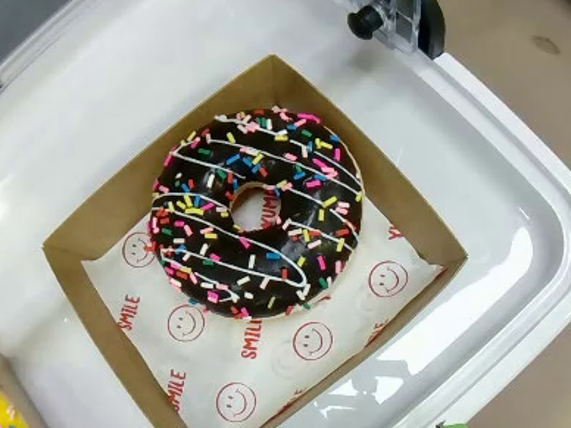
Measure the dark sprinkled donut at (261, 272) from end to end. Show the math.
Real size ≈ 9.0 cm
Edges: (242, 318), (269, 110)
Apparent size = √((269 − 242)² + (318 − 110)²) = 210 px
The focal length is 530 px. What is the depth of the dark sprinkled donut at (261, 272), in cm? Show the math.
Distance from the camera = focal length × real size ÷ apparent size = 530 × 9.0 ÷ 210 = 22.7 cm
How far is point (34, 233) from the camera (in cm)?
27.3
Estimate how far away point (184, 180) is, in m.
0.221
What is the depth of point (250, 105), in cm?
24.3
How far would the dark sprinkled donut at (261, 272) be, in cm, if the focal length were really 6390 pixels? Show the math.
Distance from the camera = focal length × real size ÷ apparent size = 6390 × 9.0 ÷ 210 = 273.9 cm
